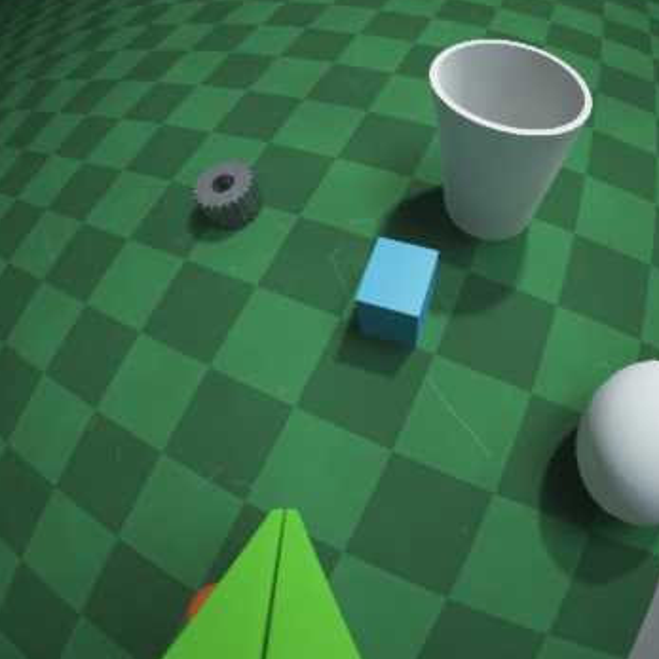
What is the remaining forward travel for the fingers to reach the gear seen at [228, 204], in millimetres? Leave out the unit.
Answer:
140
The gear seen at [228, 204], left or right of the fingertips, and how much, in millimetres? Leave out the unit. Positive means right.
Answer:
-40
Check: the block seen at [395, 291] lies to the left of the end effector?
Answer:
no
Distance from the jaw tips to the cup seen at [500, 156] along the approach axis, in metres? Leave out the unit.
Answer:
0.068
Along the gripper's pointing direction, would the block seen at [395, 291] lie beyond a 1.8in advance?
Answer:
yes
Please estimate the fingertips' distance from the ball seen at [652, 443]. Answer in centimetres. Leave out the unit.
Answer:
12.3
